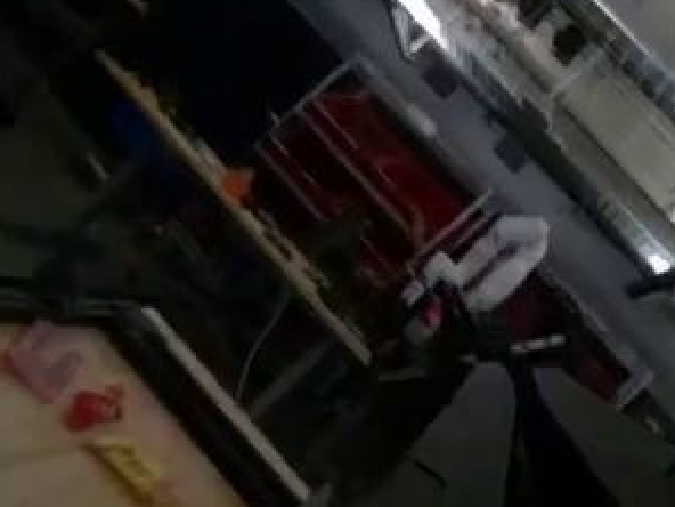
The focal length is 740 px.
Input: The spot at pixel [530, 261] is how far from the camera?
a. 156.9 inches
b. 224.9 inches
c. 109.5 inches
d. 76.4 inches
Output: c
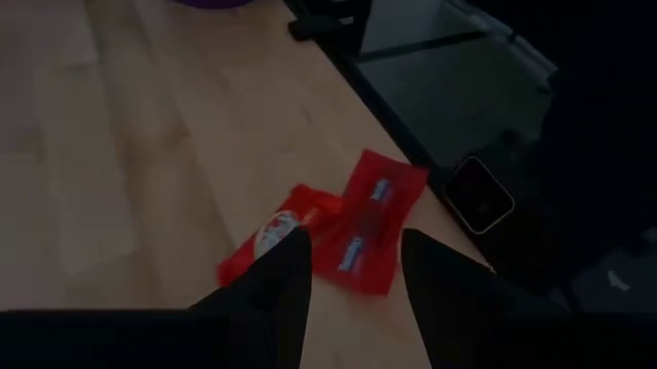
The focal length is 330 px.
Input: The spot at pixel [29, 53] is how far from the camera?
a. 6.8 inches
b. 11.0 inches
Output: b
